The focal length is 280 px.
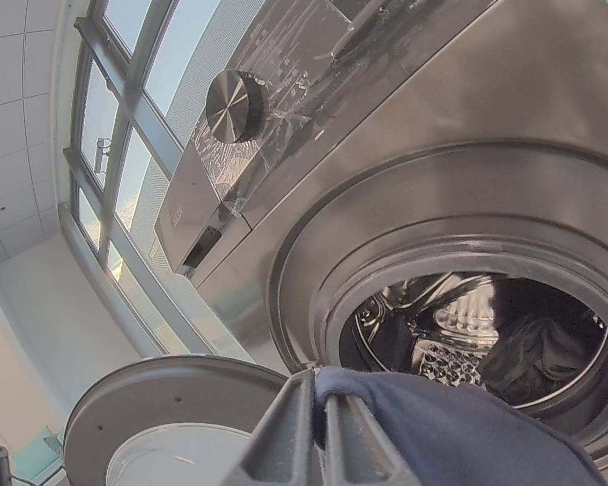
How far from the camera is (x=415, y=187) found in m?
0.177

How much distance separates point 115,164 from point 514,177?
2536mm

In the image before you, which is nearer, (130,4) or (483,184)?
(483,184)

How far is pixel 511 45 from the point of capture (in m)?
0.102

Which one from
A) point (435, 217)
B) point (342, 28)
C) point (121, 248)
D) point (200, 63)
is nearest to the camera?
point (342, 28)

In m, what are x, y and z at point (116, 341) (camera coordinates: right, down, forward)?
(-2.466, 1.324, 3.171)

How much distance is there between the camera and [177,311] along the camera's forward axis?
8.321 feet

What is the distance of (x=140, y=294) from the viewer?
293.6 centimetres

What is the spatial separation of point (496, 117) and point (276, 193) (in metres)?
0.171

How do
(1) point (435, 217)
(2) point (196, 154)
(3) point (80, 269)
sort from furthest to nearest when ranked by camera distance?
(3) point (80, 269), (2) point (196, 154), (1) point (435, 217)

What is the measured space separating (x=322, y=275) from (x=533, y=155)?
20.0 centimetres

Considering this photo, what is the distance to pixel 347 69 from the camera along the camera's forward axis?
0.152 m

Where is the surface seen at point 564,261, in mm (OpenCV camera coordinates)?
(168, 14, 138)

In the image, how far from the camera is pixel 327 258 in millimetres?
254

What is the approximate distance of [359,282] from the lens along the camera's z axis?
239mm

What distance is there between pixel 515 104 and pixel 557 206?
0.069m

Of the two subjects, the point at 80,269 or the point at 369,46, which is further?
the point at 80,269

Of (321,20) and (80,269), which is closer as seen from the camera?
(321,20)

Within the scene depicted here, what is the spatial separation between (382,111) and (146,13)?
6.132 feet

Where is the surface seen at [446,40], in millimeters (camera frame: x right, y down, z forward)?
(77, -109, 118)

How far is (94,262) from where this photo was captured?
323.4cm

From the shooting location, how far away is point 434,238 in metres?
0.190

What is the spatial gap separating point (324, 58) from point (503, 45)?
0.104 m
